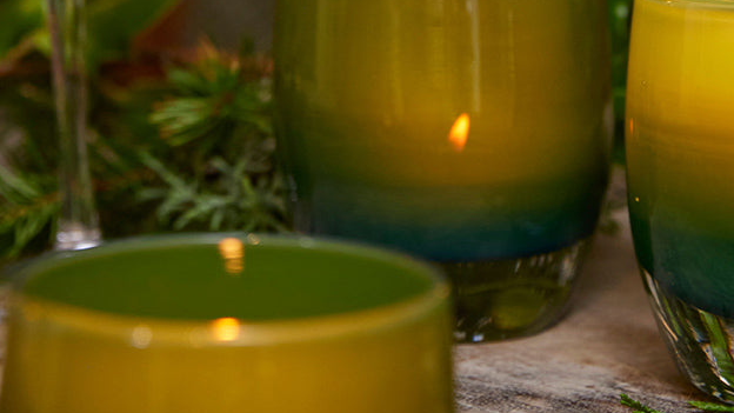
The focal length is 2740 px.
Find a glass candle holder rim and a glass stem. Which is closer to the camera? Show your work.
Glass candle holder rim: at (237, 326), depth ≈ 43.6 cm
Glass stem: at (69, 80), depth ≈ 68.6 cm
Compare the depths: 43.6 < 68.6
Closer to the camera: glass candle holder rim
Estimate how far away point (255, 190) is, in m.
0.679
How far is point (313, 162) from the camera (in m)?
0.603
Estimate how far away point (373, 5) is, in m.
0.585
